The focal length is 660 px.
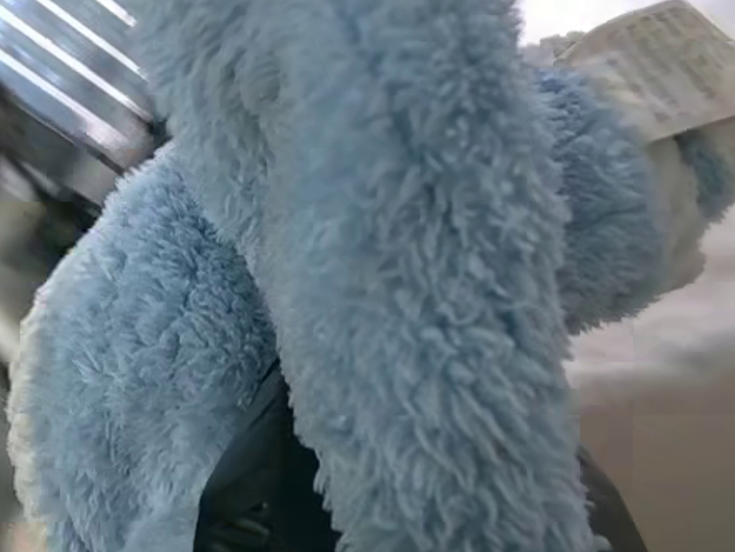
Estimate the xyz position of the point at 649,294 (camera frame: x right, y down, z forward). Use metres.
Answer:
(0.036, 0.002, 0.087)

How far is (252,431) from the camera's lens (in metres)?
0.067

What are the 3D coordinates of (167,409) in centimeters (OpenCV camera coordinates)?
(-2.8, 1.9, 8.9)

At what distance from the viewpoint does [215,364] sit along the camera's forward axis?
9.0cm

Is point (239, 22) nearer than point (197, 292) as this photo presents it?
Yes

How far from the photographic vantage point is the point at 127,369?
9.0 cm

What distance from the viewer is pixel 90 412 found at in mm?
91

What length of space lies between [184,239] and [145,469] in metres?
0.033

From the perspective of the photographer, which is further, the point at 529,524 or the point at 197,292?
the point at 197,292

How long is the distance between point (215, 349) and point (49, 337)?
2.6cm

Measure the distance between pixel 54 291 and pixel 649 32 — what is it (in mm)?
94

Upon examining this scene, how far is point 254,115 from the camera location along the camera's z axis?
2.47 inches

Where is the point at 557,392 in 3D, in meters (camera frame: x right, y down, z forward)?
(0.016, 0.010, 0.057)

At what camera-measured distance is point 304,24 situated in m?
0.057

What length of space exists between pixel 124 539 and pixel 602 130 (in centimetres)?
8.2

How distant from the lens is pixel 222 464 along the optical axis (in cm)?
6.5

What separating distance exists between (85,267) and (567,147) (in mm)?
68

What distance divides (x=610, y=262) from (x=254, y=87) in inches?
1.89

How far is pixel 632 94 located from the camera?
85 millimetres

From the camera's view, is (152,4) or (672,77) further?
(672,77)

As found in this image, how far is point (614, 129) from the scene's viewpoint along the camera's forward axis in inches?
3.20
